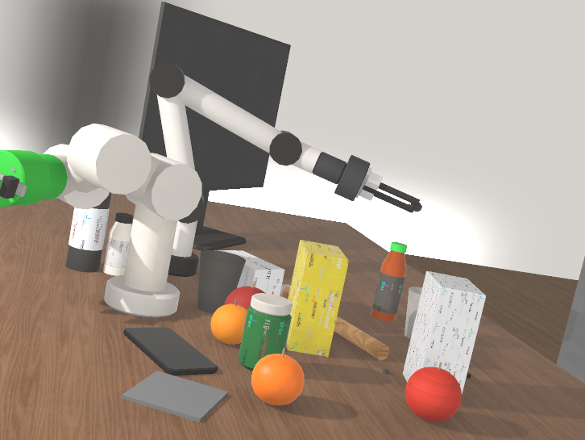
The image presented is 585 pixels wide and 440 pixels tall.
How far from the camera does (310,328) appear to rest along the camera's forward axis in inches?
46.97

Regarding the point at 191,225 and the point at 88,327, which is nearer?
the point at 88,327

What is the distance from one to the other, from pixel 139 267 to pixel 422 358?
1.472 feet

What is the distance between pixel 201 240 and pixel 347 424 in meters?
0.919

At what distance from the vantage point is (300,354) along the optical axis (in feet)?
3.917

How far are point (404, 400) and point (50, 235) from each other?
0.861m

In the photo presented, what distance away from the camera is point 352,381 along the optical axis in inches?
44.13

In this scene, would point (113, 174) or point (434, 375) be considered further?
point (113, 174)

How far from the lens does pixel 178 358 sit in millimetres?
1050

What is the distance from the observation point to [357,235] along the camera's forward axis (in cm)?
240.0

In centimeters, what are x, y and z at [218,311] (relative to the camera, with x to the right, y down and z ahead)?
(-10.8, 13.3, 116.0)

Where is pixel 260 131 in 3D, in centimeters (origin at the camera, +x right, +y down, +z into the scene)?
(-6.1, -17.0, 152.4)

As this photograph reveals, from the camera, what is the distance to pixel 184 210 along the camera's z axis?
1218mm

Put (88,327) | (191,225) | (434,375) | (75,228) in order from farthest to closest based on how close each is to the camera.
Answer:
1. (191,225)
2. (75,228)
3. (88,327)
4. (434,375)

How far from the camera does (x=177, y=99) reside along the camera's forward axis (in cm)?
145.7

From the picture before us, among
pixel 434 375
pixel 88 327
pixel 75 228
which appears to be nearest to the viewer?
pixel 434 375

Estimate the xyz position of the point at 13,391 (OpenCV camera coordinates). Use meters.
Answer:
(-0.306, 0.187, 0.870)

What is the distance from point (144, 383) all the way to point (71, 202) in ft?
1.314

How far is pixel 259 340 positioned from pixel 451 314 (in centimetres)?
26.4

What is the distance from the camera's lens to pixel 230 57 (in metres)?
1.803

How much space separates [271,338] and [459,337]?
25.7 cm

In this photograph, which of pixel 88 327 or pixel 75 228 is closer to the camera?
pixel 88 327

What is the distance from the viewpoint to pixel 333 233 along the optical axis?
234.3 cm
